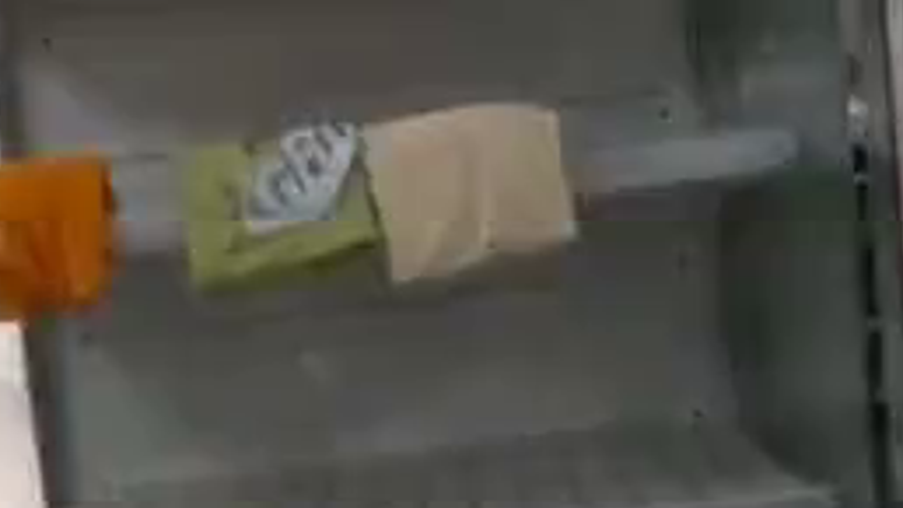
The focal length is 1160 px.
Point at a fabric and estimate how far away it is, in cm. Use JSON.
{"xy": [467, 166], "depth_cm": 114.4}
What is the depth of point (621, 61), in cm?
152.0
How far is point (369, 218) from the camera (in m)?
1.137
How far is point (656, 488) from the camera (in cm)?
126.2
